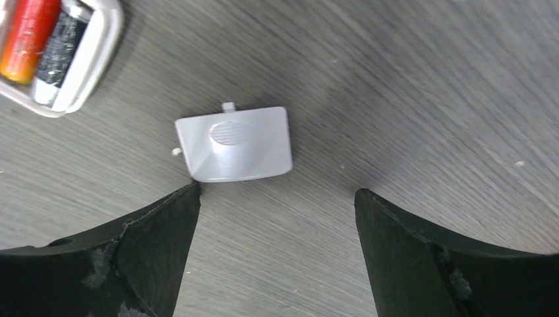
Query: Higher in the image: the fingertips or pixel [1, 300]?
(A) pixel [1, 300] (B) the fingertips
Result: (B)
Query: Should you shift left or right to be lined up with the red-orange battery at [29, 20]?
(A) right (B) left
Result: (B)
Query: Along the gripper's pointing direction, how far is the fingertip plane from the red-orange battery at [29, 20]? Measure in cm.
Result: 1.1cm
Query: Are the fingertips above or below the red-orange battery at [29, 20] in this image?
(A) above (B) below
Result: (B)
